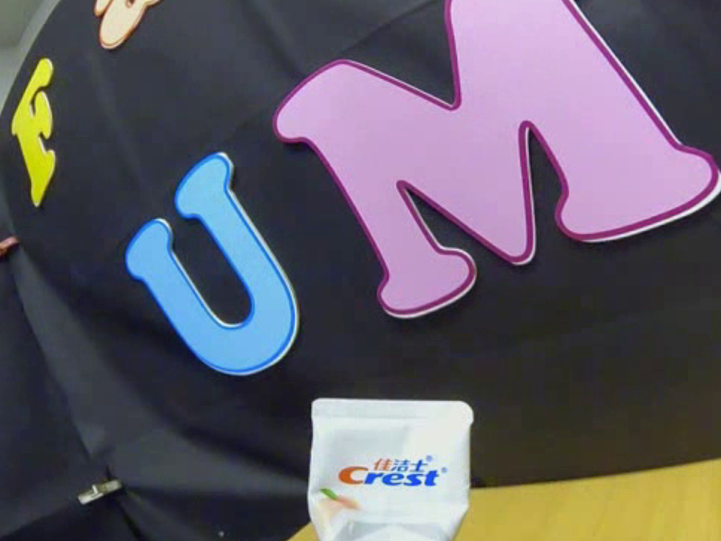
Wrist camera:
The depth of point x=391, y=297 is 51 centimetres.
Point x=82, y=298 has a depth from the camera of 90 centimetres.
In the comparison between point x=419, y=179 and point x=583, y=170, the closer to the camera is point x=583, y=170.
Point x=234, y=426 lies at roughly 75 centimetres from the camera.
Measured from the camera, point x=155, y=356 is 81 centimetres away.
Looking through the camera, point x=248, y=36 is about 50 centimetres away.
